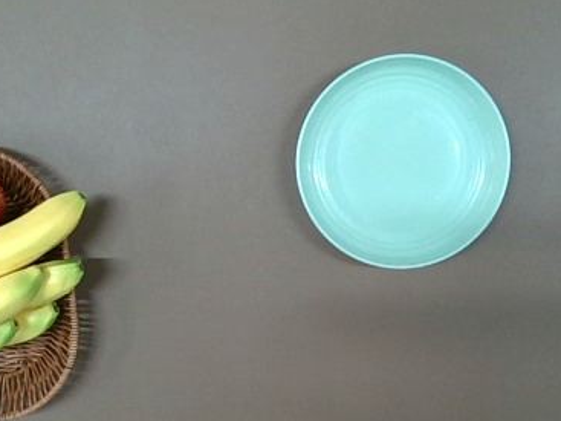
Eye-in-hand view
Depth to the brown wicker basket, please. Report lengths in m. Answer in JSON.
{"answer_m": 0.609}

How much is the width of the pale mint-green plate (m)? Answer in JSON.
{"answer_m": 0.197}

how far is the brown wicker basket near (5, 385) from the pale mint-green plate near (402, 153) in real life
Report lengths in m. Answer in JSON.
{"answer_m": 0.466}

